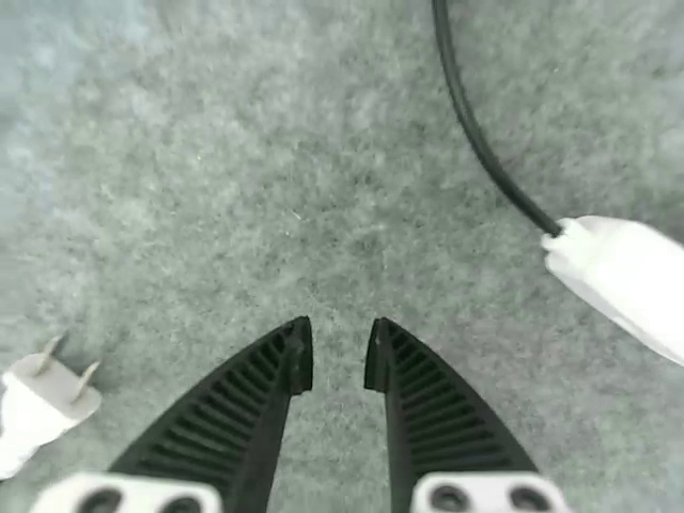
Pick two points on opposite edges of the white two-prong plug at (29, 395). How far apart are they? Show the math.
True size ~ 2.3 cm
Opposite edges: (9, 369), (60, 434)
Size in pixels = sqrt((60 - 9)**2 + (434 - 369)**2) = 83 px
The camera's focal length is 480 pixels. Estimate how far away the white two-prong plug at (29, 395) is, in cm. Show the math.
Depth = focal length * true size / size in pixels = 480 * 2.3 / 83 = 13.3 cm
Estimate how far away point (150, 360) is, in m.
0.145
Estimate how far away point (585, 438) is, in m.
0.154
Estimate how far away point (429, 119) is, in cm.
13.5
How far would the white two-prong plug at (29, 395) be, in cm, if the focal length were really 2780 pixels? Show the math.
Depth = focal length * true size / size in pixels = 2780 * 2.3 / 83 = 77.0 cm
